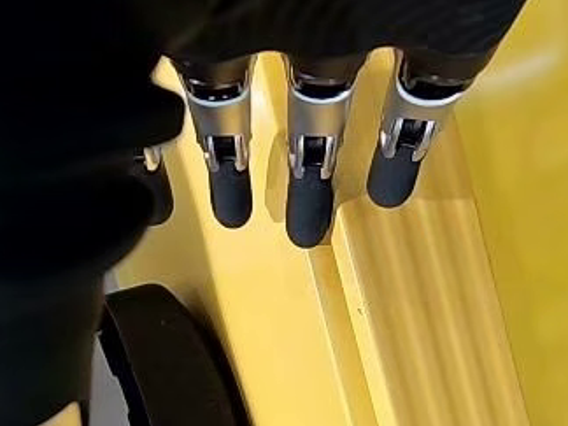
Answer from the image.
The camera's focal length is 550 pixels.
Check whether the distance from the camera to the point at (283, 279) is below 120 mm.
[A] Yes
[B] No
[B]
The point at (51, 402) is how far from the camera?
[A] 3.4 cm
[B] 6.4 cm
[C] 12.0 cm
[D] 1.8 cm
[B]
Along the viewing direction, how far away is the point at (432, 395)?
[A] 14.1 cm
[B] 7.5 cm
[A]
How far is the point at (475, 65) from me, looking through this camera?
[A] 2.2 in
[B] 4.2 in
[B]
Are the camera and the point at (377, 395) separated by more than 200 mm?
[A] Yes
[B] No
[B]
